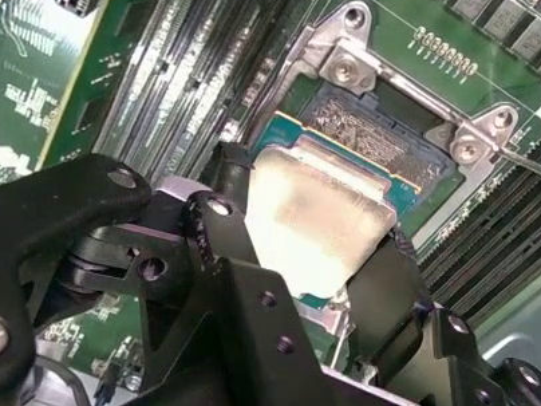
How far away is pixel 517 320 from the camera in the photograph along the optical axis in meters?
0.205

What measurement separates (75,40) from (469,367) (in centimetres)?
13.8

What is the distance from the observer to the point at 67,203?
89mm

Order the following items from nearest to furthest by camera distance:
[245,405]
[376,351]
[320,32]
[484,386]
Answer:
[245,405]
[484,386]
[376,351]
[320,32]

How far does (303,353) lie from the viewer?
0.077m

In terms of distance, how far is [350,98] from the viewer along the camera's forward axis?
0.161m

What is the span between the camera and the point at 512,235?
186mm

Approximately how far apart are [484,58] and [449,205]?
0.163ft

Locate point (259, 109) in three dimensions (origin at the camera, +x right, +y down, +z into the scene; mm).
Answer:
(-3, -29, 167)

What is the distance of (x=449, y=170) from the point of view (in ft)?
0.562

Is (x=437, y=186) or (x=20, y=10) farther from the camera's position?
(x=437, y=186)

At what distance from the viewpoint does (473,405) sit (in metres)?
0.087

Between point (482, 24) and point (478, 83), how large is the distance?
0.019 metres

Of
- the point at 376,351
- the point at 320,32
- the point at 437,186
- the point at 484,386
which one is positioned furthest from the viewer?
the point at 437,186

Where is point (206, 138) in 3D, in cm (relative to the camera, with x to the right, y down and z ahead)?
(-2.0, -2.0, 17.3)

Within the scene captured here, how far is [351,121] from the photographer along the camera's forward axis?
6.53 inches

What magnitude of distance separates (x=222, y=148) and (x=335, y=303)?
0.091 meters

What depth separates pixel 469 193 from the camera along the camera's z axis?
17.9 cm

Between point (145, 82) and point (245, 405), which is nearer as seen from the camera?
point (245, 405)

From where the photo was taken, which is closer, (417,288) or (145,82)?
(417,288)

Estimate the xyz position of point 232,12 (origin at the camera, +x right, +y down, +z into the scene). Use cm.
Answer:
(-1.1, -5.3, 15.2)

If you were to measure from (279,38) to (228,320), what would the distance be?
0.329 feet

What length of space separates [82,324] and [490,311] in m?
0.168
